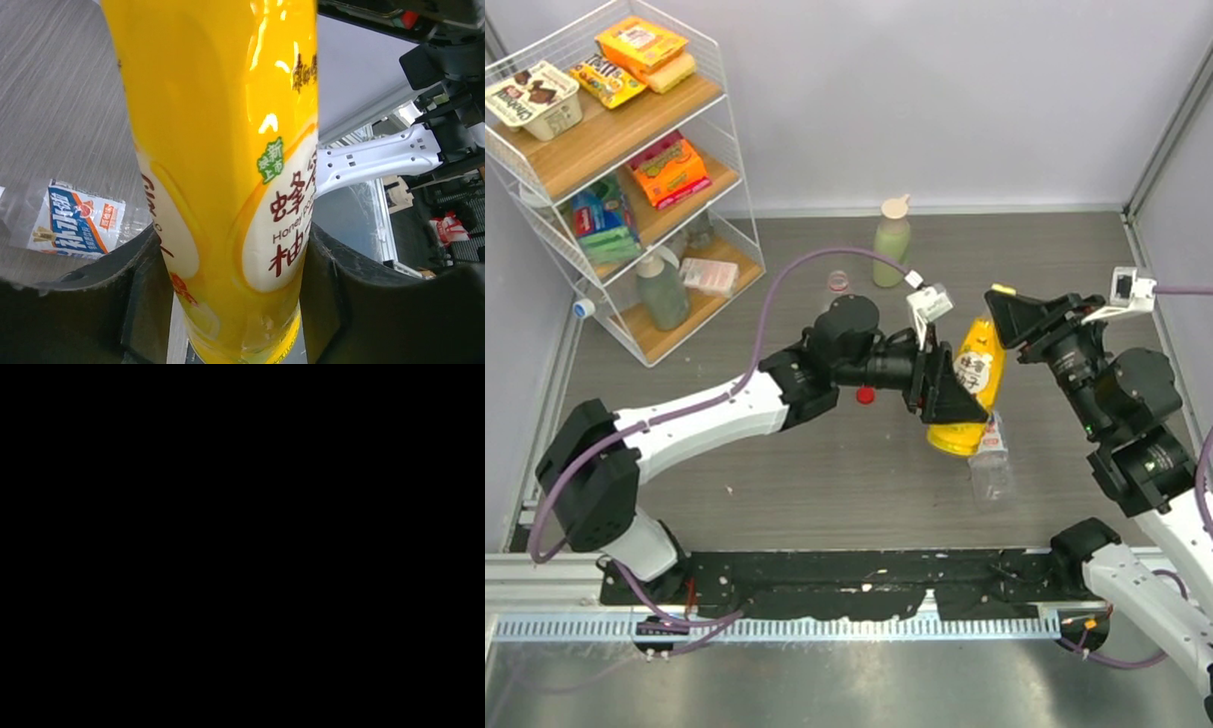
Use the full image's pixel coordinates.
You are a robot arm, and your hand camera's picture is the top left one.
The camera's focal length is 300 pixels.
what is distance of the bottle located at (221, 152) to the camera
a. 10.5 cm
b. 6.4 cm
b
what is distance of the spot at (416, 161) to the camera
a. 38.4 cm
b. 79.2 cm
a
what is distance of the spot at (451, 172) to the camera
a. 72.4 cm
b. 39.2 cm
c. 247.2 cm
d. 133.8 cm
b
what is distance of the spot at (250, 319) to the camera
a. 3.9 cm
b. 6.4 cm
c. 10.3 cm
c
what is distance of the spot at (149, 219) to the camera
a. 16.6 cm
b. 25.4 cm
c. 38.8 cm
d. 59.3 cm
c
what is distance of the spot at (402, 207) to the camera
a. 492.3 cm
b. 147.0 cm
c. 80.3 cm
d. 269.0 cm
d
